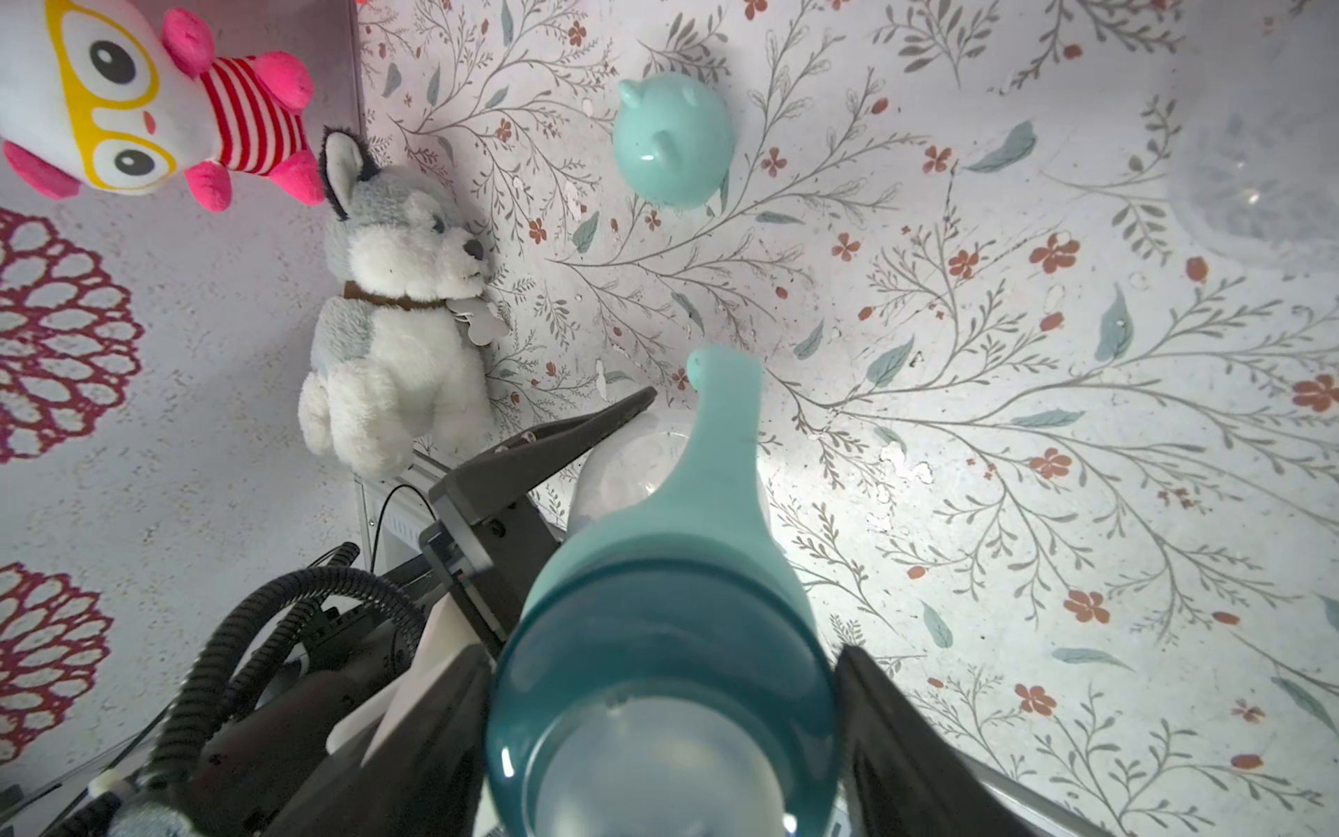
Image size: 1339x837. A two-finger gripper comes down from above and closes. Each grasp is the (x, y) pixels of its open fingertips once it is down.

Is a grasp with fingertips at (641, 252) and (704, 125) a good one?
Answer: No

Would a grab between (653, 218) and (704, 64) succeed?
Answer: Yes

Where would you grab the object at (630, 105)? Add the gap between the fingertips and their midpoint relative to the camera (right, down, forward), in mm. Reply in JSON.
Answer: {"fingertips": [[642, 210], [702, 66]], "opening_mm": 78, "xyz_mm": [4, -147, 276]}

